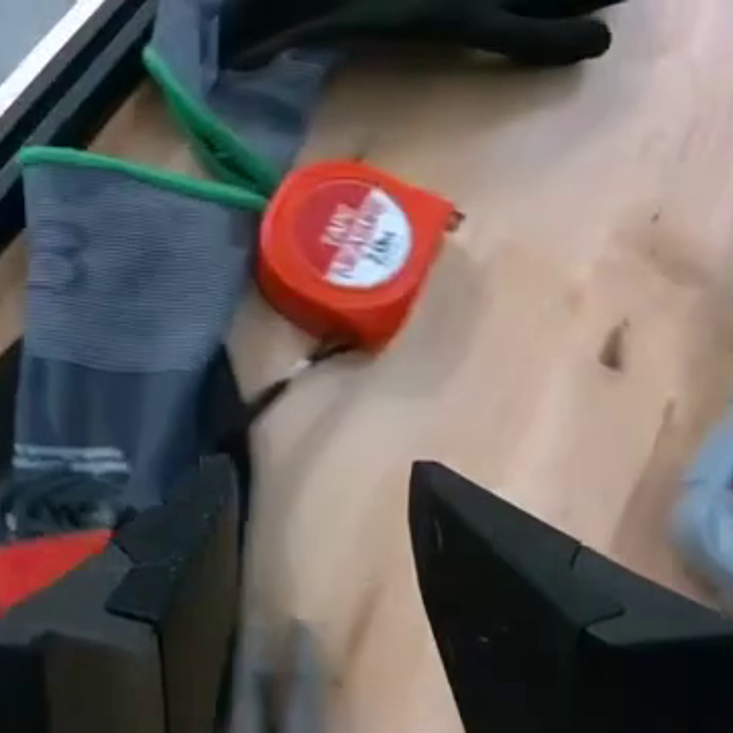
left or right: which way does the grey glove at (113, 286) go to reach the orange tape measure at (355, 249)? Return JSON.
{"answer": "right"}
Along the gripper's pointing axis, does a displacement of 20 centimetres bring the fingertips beyond the plane level with the orange tape measure at (355, 249)? Return JSON.
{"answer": true}
